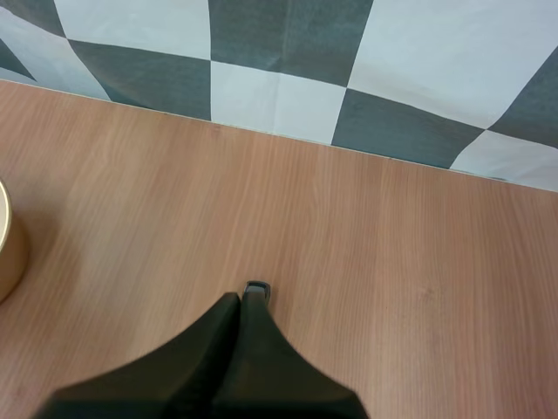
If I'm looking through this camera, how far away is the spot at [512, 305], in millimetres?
About 366 mm.
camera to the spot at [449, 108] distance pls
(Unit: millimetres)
About 358 mm.
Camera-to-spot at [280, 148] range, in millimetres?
About 426 mm.
